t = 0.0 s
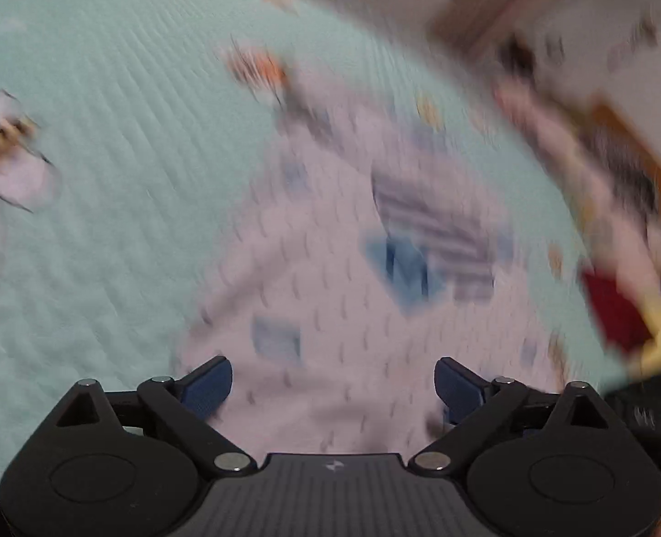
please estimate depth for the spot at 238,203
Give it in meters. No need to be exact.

0.20

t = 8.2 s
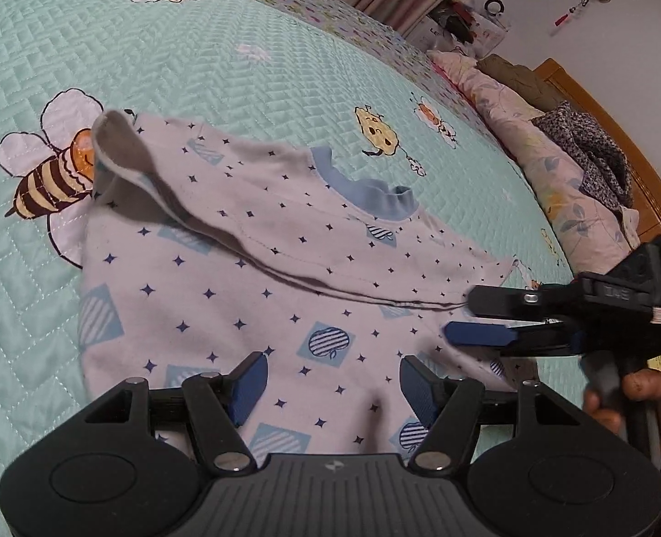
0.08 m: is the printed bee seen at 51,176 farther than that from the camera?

Yes.

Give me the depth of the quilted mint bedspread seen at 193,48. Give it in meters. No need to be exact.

0.28

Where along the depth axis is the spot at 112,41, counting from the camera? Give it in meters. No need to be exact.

0.22

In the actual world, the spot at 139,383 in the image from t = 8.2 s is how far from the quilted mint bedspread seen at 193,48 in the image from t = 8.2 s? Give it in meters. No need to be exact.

0.34

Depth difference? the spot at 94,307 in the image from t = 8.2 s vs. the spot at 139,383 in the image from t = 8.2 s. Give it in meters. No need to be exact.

0.03

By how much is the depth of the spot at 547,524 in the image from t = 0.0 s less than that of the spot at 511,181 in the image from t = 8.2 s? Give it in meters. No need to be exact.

0.76

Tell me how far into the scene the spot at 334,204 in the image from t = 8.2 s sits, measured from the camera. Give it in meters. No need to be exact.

0.25

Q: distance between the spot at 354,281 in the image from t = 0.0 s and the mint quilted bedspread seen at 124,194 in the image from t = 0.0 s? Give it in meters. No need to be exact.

0.15

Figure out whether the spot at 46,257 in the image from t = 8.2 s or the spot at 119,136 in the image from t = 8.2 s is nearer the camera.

spot at 46,257 in the image from t = 8.2 s

